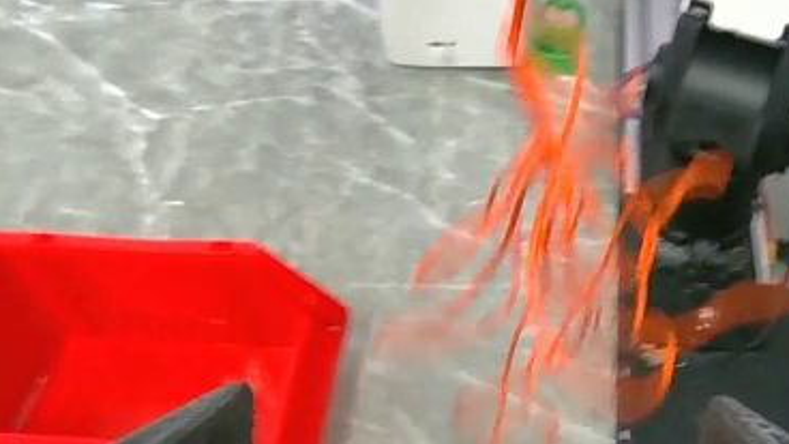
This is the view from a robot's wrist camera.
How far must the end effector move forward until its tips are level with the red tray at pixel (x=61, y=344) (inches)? 7.6 inches
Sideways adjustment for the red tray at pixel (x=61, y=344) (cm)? Left by 24.2 centimeters
